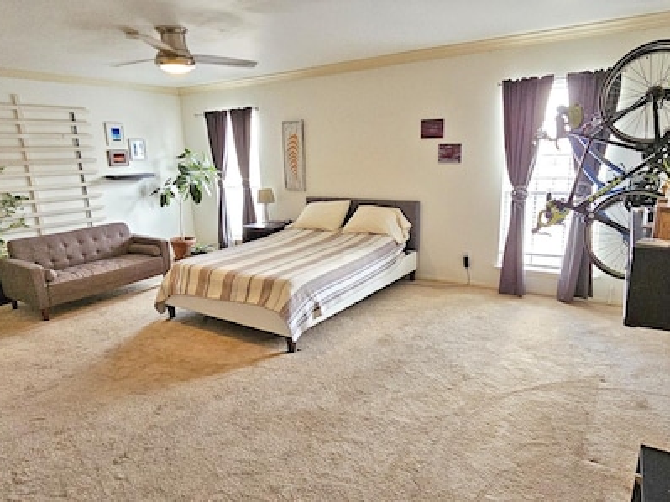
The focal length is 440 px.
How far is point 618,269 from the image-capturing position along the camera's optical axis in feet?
11.9

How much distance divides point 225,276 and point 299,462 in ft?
5.59

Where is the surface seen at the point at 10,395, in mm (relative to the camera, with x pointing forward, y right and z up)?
(2772, -1970, -880)

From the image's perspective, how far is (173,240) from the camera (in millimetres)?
5810

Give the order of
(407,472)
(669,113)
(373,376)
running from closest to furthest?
(407,472)
(373,376)
(669,113)

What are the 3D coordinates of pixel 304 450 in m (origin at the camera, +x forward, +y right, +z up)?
(2.13, -0.14, -0.96)

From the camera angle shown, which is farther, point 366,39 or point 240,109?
point 240,109

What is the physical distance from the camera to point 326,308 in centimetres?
340

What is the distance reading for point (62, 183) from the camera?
518 centimetres

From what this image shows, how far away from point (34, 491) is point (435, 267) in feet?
12.4

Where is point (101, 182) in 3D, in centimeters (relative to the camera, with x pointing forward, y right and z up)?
(553, -285, 85)

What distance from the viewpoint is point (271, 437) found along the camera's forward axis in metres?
2.25

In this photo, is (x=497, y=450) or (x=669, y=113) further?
(x=669, y=113)

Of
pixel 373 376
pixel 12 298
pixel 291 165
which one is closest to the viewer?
pixel 373 376

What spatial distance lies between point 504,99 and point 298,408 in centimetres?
319

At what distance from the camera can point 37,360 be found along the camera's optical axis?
10.6 feet

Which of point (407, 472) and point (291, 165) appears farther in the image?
point (291, 165)

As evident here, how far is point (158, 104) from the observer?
6086mm

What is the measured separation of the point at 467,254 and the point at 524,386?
82.1 inches

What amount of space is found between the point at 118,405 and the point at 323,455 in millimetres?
1294

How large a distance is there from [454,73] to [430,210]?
1.36m

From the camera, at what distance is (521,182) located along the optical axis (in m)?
4.00

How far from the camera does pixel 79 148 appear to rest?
5.26 m
